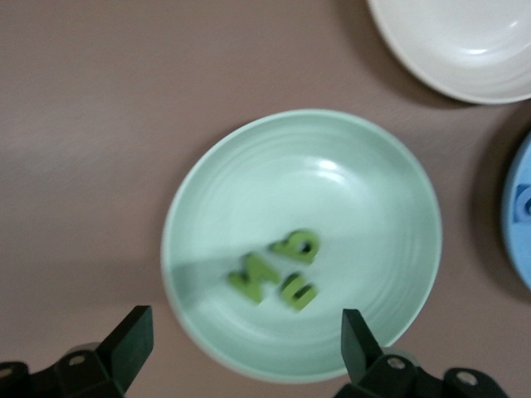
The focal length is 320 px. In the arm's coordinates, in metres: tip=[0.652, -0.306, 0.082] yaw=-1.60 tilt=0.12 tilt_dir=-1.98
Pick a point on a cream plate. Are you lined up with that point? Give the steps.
Cream plate: at (465, 41)
Going straight down, the gripper lands at: (242, 270)
Offset right in the picture ≈ 0.170 m
Offset up in the picture ≈ 0.168 m
Picture right, in the arm's axes = (cos(yaw), sin(yaw)) = (cos(-1.60), sin(-1.60)) = (-0.029, -1.000)
Picture up, in the arm's axes = (-sin(yaw), cos(yaw)) = (1.000, -0.029)
Move = offset right · picture right + offset up · picture up = 0.170 · (-0.029, -1.000) + 0.168 · (1.000, -0.029) = (0.163, -0.175) m
Goal = tip + move = (0.652, -0.306) + (0.163, -0.175) = (0.815, -0.481) m
Length of the move = √(0.163² + (-0.175)²) = 0.239 m
Lined up (within 0.02 m)? 0.239 ≥ 0.02, so no
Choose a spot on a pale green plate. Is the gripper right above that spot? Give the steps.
Pale green plate: at (348, 174)
Going straight down, the gripper lands at: (242, 270)
Offset right in the picture ≈ 0.081 m
Offset up in the picture ≈ 0.071 m
Picture right, in the arm's axes = (cos(yaw), sin(yaw)) = (cos(-1.60), sin(-1.60)) = (-0.029, -1.000)
Picture up, in the arm's axes = (-sin(yaw), cos(yaw)) = (1.000, -0.029)
Move = offset right · picture right + offset up · picture up = 0.081 · (-0.029, -1.000) + 0.071 · (1.000, -0.029) = (0.069, -0.083) m
Goal = tip + move = (0.652, -0.306) + (0.069, -0.083) = (0.721, -0.389) m
Length of the move = √(0.069² + (-0.083)²) = 0.108 m
Lined up (within 0.02 m)? 0.108 ≥ 0.02, so no
